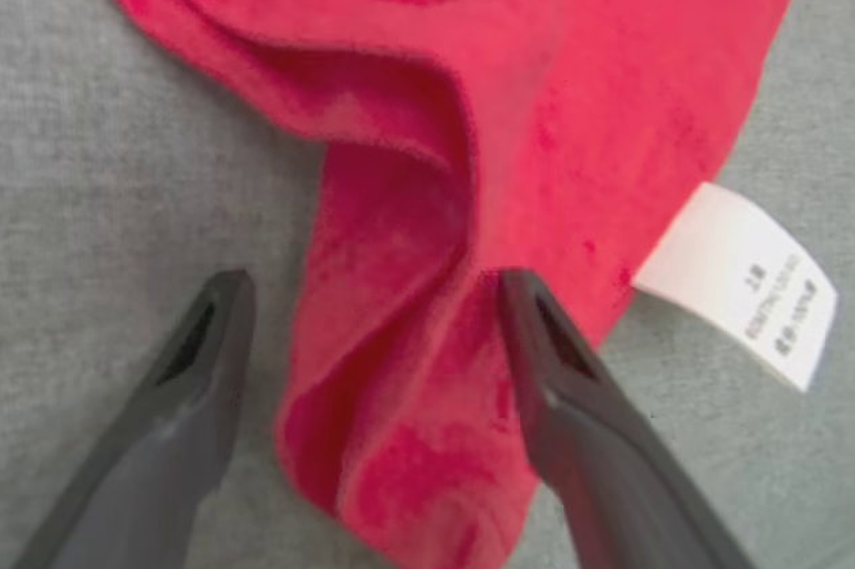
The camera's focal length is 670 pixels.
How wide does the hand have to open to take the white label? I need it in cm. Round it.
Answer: 3 cm
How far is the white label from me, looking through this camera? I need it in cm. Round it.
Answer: 11 cm
